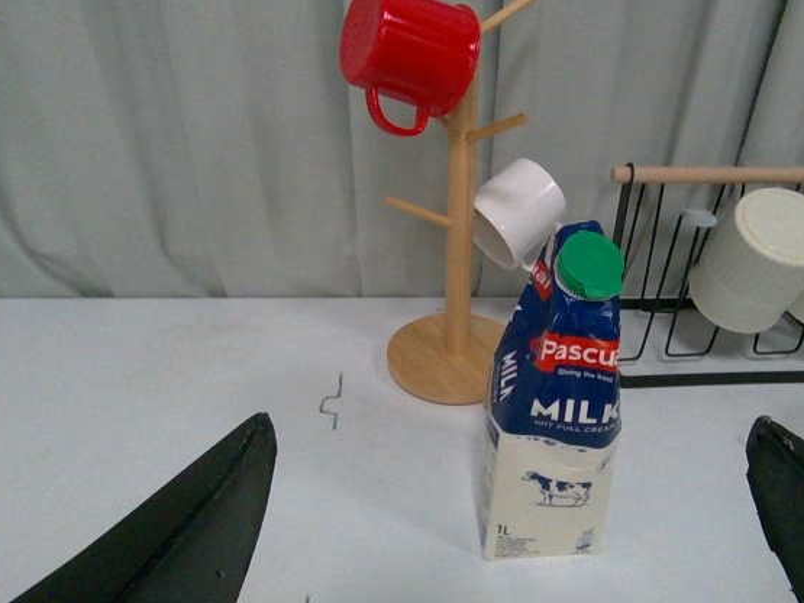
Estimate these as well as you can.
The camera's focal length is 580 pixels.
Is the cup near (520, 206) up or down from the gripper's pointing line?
For pointing at the cup near (520, 206), the required vertical shift in the end effector's frame is down.
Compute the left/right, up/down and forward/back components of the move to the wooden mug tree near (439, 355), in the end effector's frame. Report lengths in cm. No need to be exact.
It's 2 cm left, 24 cm down and 35 cm forward in the gripper's frame.
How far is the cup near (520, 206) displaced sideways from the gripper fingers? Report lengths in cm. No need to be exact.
Around 5 cm right.
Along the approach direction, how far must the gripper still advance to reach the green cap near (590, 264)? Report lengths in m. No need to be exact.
About 0.16 m.
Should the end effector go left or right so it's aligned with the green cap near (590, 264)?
Should be right.
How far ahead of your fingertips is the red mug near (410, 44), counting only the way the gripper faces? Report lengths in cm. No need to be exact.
I'd say 30 cm.
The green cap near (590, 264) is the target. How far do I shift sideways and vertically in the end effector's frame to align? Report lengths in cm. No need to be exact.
Aligning the claw with the green cap near (590, 264) in the gripper's frame takes 6 cm right and 5 cm down.
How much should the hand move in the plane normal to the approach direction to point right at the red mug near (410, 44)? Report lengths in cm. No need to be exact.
Aligning the claw with the red mug near (410, 44) in gripper coordinates takes 3 cm left and 3 cm up.
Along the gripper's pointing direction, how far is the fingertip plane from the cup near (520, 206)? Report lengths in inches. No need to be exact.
About 14 in.
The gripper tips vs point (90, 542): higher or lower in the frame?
In the frame, the gripper tips appear higher than point (90, 542).
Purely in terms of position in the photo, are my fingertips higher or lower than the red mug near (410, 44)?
The fingertips are lower in the photo.
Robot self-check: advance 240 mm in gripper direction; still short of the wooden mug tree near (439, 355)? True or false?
true
